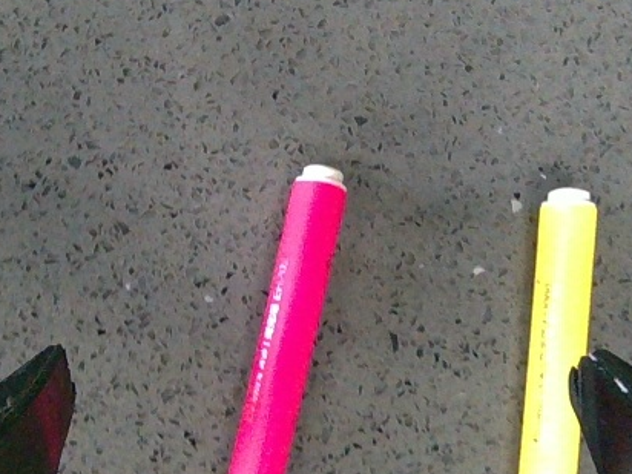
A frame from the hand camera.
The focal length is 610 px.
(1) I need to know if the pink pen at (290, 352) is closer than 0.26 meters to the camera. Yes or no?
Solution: Yes.
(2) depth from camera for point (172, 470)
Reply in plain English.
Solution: Point (172, 470) is at a depth of 0.165 meters.
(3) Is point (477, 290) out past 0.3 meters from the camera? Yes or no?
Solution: No.
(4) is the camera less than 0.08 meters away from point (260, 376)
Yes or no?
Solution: No.
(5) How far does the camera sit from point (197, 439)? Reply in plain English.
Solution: The camera's distance to point (197, 439) comes out to 0.166 meters.
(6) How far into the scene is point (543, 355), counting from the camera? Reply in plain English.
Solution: The camera depth at point (543, 355) is 0.176 meters.
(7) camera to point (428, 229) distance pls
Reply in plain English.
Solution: In camera coordinates, point (428, 229) has a depth of 0.181 meters.
